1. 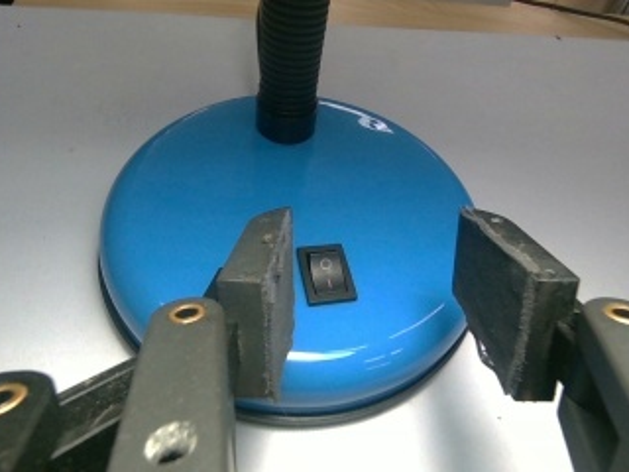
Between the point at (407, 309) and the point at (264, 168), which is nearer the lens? That would be the point at (407, 309).
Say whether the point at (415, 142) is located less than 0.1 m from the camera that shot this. No
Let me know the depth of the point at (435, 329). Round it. 0.13 m from the camera.
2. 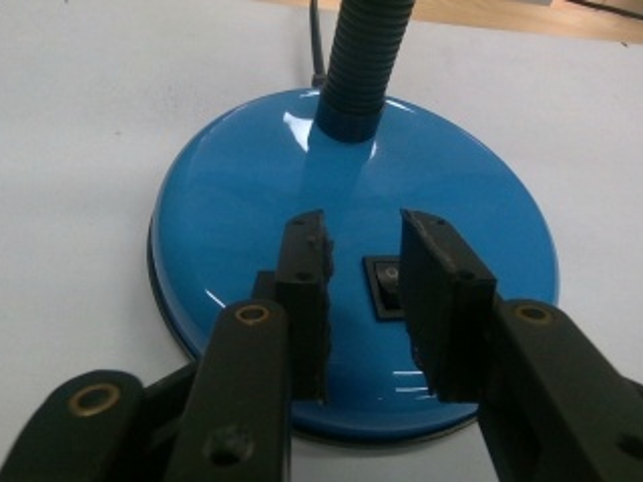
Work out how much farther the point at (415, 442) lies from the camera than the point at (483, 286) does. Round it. Around 0.05 m, I think.
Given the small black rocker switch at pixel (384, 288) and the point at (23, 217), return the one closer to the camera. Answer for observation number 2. Going with the small black rocker switch at pixel (384, 288).
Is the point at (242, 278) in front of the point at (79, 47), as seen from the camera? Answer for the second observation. Yes
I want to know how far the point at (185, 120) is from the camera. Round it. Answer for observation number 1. Approximately 0.17 m.
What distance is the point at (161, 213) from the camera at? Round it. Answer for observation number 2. It's 0.13 m away.
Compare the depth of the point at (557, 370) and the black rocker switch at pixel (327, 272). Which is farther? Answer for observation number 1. It would be the black rocker switch at pixel (327, 272).
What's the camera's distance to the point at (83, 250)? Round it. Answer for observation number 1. Maybe 0.16 m.
